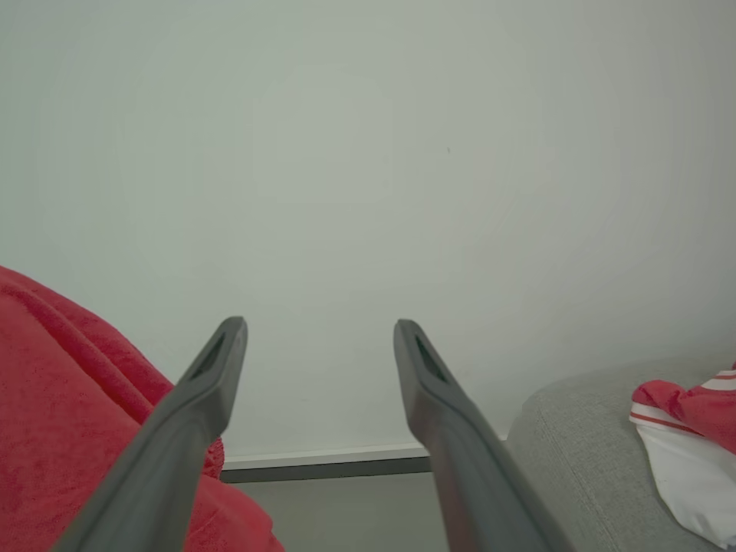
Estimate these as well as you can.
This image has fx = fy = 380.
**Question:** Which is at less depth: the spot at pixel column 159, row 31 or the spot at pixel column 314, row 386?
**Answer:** The spot at pixel column 159, row 31

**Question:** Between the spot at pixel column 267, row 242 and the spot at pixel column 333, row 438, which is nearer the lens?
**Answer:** The spot at pixel column 267, row 242

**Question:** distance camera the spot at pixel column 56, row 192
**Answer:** Approx. 0.630 m

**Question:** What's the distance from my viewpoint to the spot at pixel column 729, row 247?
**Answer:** Approx. 0.604 m

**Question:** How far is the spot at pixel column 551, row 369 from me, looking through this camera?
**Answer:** Approx. 0.678 m

